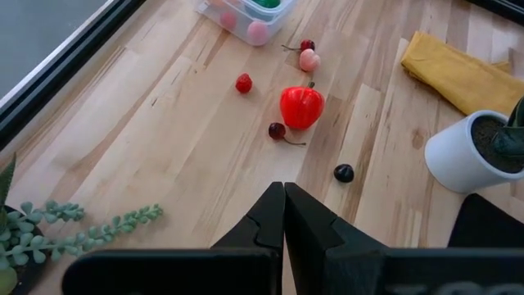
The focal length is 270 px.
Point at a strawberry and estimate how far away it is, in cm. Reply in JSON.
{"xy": [244, 83], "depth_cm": 36.2}
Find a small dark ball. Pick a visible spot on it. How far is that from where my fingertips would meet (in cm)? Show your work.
Where the fingertips would meet: pixel (288, 196), depth ~ 11.0 cm
Small dark ball: pixel (345, 173), depth ~ 33.7 cm
Forward = object depth - fingertip depth = 33.7 - 11.0 = 22.7 cm
Right of the fingertips ~ 9.3 cm
Down from the fingertips ~ 1.1 cm
Total distance = sqrt(forward**2 + right**2 + down**2) = sqrt(22.7**2 + 9.3**2 + 1.1**2) = 24.6 cm
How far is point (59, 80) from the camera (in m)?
0.327
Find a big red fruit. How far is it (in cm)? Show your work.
Position in the image: (300, 98)
Opposite edges: (282, 112), (323, 102)
Apparent size = sqrt((323 - 282)**2 + (112 - 102)**2) = 42 px
Actual size ~ 5.5 cm
Depth = focal length * actual size / apparent size = 270 * 5.5 / 42 = 35.4 cm
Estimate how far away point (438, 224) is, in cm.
35.4
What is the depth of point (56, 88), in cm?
32.6
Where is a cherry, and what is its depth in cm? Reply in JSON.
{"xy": [277, 129], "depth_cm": 34.4}
